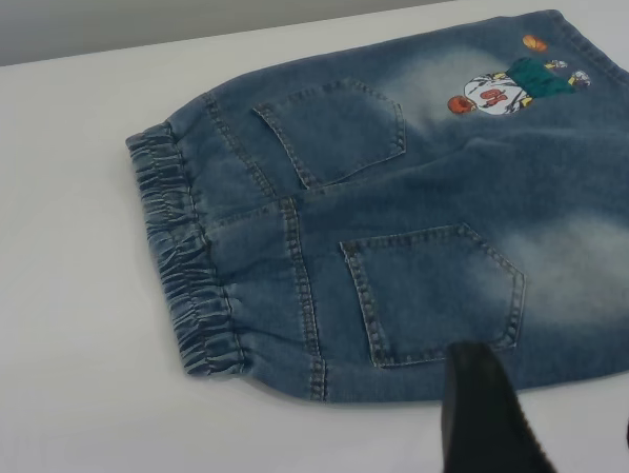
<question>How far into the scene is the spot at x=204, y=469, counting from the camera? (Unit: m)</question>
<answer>Approx. 0.421 m</answer>
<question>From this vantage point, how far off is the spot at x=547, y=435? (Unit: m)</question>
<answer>Approx. 0.442 m</answer>
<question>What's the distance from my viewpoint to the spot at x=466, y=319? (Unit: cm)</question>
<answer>Approx. 48.4 cm</answer>
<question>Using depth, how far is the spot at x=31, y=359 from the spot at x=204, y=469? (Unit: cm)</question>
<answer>Approx. 15.2 cm</answer>
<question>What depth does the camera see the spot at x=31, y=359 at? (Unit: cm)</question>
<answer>Approx. 46.6 cm</answer>
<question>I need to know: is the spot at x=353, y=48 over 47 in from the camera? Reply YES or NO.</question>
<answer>NO</answer>
